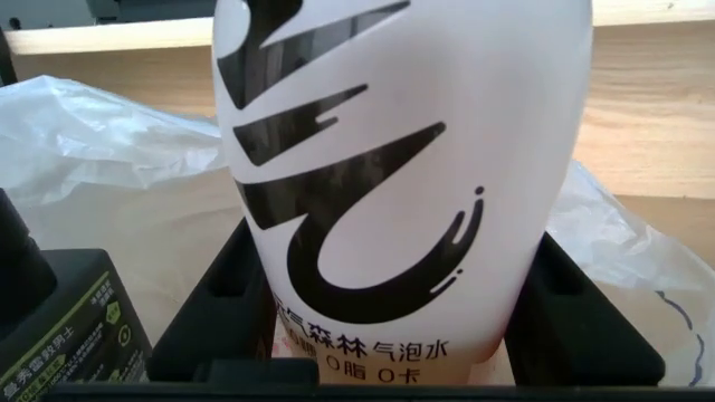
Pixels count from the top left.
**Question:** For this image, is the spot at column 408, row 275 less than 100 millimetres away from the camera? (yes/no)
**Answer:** Yes.

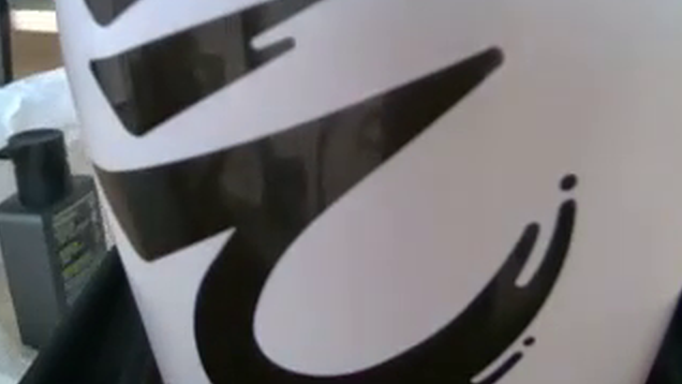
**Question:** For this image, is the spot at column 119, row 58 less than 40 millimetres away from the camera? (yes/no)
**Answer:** No.

